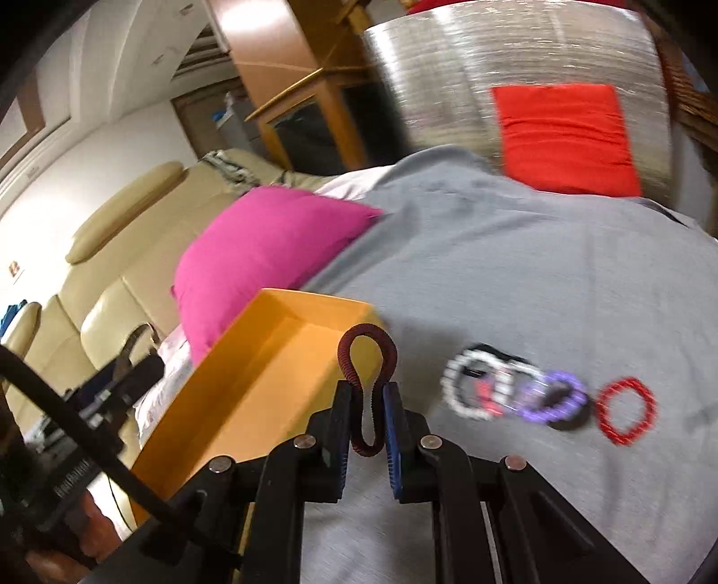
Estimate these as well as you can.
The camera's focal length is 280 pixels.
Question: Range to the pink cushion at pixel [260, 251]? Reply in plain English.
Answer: Depth: 41.4 centimeters.

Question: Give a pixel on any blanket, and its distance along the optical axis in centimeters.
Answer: [538, 269], 30.0 centimeters

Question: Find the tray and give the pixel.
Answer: [269, 359]

